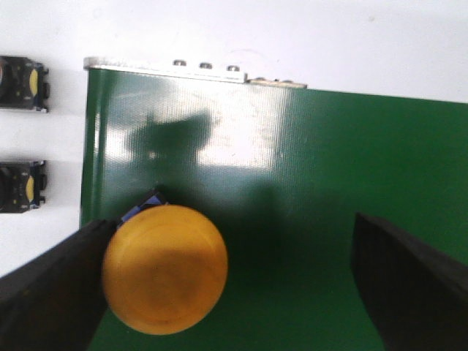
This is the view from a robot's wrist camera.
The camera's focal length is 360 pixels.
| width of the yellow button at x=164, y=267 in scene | 3.5 cm |
